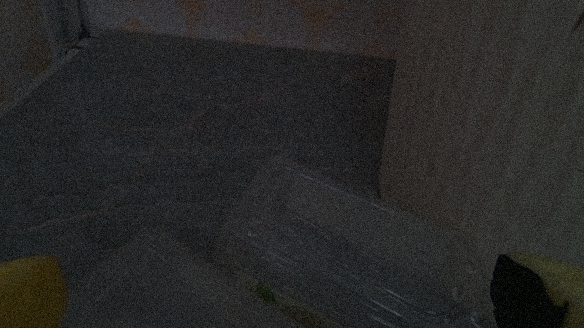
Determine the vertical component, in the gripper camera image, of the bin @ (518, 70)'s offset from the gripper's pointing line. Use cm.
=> up by 2.0
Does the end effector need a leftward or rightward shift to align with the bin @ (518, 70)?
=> right
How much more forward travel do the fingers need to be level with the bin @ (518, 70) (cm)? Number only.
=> 7.5
